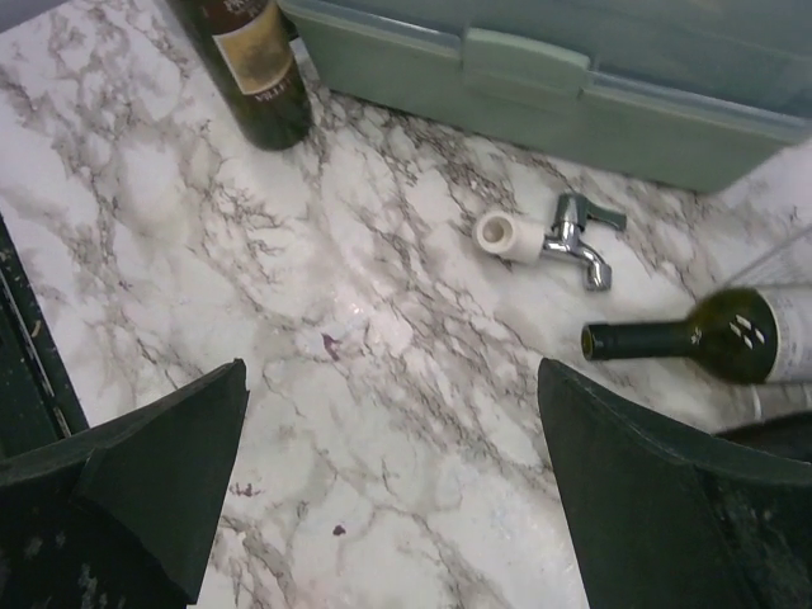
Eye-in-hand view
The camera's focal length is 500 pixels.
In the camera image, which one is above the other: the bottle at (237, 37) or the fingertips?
The bottle at (237, 37) appears above the fingertips in the camera image.
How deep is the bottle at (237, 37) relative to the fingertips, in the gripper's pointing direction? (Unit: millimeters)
Around 298 millimeters to go.
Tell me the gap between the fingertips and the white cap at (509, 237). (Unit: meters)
Approximately 0.276 meters.
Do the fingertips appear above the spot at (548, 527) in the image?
Yes.
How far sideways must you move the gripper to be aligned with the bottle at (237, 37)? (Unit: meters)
0.117 meters left or so.
